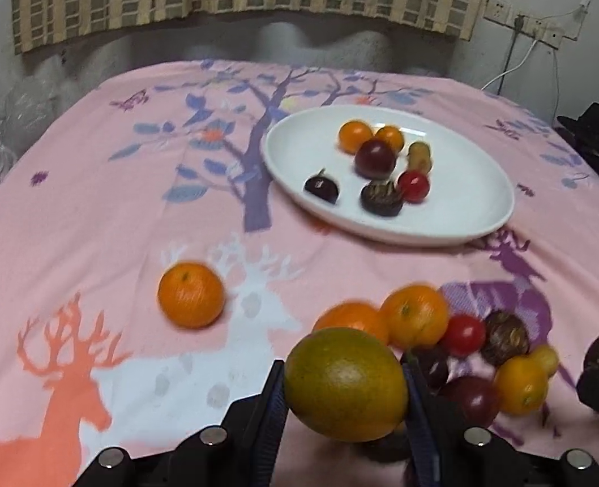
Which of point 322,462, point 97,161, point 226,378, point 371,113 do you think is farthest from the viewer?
point 371,113

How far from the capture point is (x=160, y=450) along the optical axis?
0.504 feet

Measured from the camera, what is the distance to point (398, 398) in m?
0.091

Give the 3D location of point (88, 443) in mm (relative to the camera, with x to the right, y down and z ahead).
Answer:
(-126, 107, 147)

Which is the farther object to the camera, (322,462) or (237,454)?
(322,462)

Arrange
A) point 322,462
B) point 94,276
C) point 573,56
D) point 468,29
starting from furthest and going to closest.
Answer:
point 573,56 → point 468,29 → point 94,276 → point 322,462

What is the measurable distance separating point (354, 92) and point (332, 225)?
338 mm

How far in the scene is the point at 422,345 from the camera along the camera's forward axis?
0.187m

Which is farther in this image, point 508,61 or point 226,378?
point 508,61

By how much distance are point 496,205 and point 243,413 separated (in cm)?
31.4

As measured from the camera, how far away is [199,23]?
87.1cm

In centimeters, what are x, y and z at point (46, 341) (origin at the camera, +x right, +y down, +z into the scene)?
(-17.7, 5.9, 18.7)

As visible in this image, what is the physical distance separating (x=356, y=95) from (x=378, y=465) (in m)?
0.486

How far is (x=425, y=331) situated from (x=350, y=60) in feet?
3.342

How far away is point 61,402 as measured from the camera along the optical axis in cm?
16.1

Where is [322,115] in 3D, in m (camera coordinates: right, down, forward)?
(0.024, -0.156, 0.402)

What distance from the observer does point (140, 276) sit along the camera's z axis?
238 millimetres

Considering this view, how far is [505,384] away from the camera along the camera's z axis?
0.549ft

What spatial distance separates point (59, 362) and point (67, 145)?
12.82 inches

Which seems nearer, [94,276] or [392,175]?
[94,276]

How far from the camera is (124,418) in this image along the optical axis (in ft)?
0.537

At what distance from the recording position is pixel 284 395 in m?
0.103

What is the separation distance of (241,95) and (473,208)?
1.151 ft
